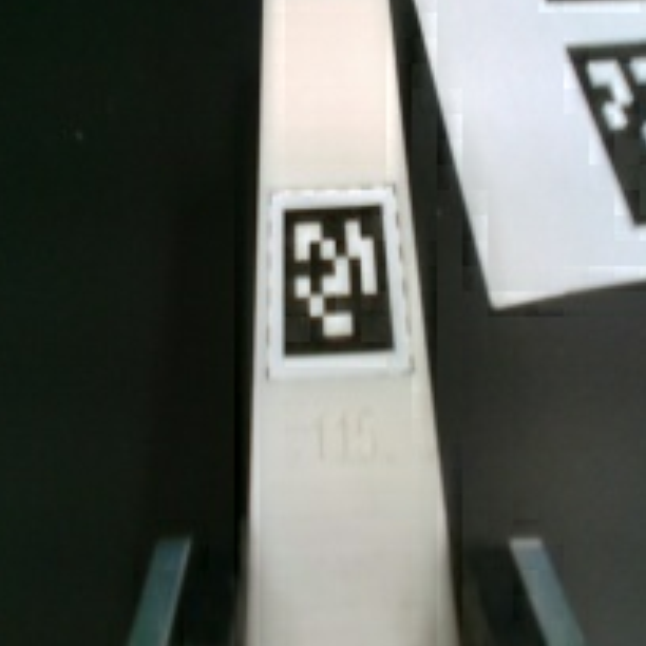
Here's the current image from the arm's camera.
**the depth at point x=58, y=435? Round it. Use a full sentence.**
Judging by eye, point x=58, y=435 is 4 inches from the camera.

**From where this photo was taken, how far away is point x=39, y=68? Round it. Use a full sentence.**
Point x=39, y=68 appears at a camera distance of 6 inches.

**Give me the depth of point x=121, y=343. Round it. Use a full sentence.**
The picture puts point x=121, y=343 at a depth of 5 inches.

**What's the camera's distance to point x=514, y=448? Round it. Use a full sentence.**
Looking through the camera, point x=514, y=448 is about 5 inches away.

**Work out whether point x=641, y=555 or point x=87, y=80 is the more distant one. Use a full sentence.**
Comparing point x=87, y=80 and point x=641, y=555, the more distant object is point x=87, y=80.

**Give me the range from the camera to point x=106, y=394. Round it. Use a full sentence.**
From the viewpoint of this photo, point x=106, y=394 is 5 inches away.

